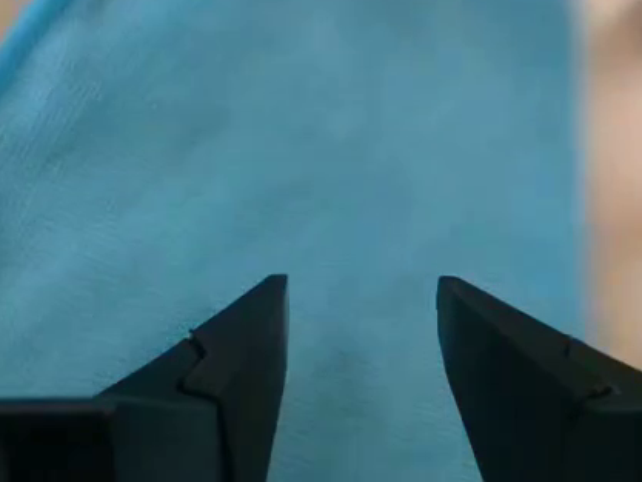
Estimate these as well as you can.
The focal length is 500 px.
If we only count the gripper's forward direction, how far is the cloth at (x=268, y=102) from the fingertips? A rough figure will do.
6 cm along the approach axis.
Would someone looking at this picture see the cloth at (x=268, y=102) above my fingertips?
Yes.
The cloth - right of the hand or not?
no
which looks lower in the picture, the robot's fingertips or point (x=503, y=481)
Point (x=503, y=481) is lower in the picture.
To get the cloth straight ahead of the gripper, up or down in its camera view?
Head up to aim at the cloth.
